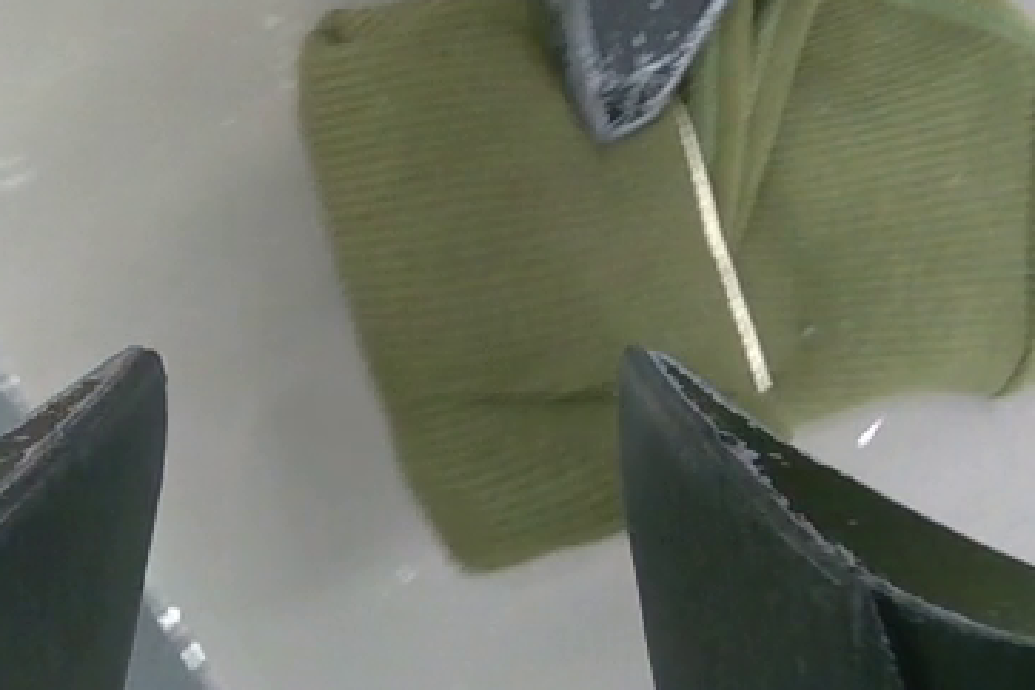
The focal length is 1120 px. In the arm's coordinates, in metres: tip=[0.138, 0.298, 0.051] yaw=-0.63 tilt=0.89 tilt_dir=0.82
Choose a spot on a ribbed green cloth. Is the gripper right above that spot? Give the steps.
Ribbed green cloth: at (928, 215)
Where the gripper would land: (368, 352)
Error right in the image ≈ 0.095 m
Error up in the image ≈ 0.022 m
Image right, in the arm's axes = (cos(yaw), sin(yaw)) = (cos(-0.63), sin(-0.63)) = (0.808, -0.589)
Image up, in the arm's axes = (-sin(yaw), cos(yaw)) = (0.589, 0.808)
Move = error right × image right + error up × image up = 0.095 × (0.808, -0.589) + 0.022 × (0.589, 0.808) = (0.090, -0.038) m
New position = tip + move = (0.138, 0.298) + (0.090, -0.038) = (0.228, 0.260) m
Distance to move = √(0.090² + (-0.038)²) = 0.098 m
Lined up (within 0.02 m)? 0.098 ≥ 0.02, so no
